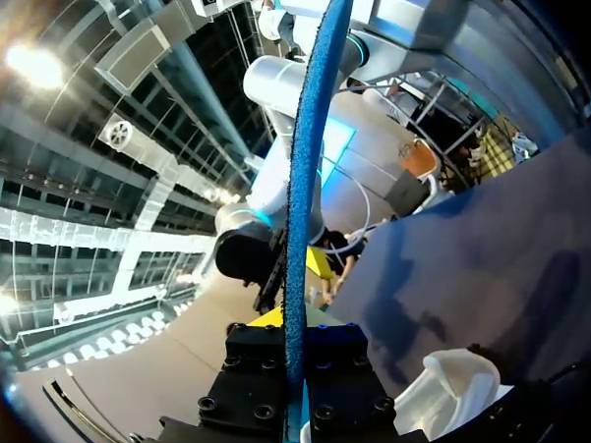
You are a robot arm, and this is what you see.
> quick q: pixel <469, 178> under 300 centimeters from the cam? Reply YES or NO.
YES.
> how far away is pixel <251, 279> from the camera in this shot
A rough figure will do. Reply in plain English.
About 30 centimeters from the camera.
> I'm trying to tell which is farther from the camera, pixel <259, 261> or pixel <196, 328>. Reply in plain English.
My answer is pixel <196, 328>.
